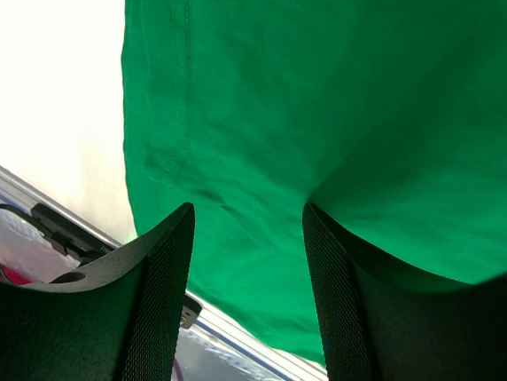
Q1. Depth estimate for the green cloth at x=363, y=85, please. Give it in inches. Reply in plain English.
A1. Relative to the camera, the green cloth sits at a depth of 4.4in.

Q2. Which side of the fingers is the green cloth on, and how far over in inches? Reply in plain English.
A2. The left/right gap between the gripper fingers and the green cloth measures 1.5in right.

